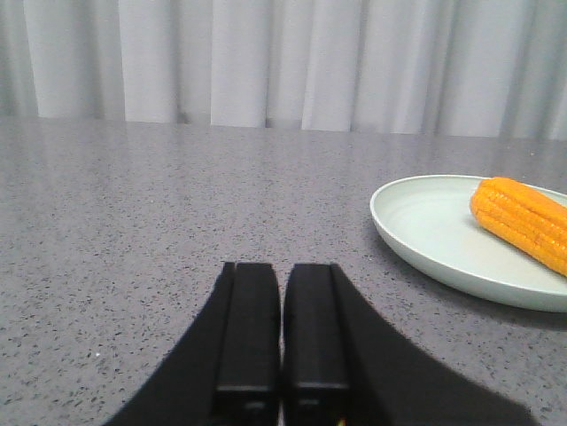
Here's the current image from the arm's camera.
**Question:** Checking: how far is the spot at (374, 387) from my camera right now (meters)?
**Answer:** 0.06 meters

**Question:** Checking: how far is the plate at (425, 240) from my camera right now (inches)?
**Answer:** 13 inches

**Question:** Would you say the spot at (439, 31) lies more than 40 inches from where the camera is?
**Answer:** no

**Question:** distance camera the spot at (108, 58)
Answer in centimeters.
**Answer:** 69 centimeters

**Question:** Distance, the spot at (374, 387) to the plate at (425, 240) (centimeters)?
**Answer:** 29 centimeters

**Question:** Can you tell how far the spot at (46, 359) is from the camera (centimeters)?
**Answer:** 22 centimeters

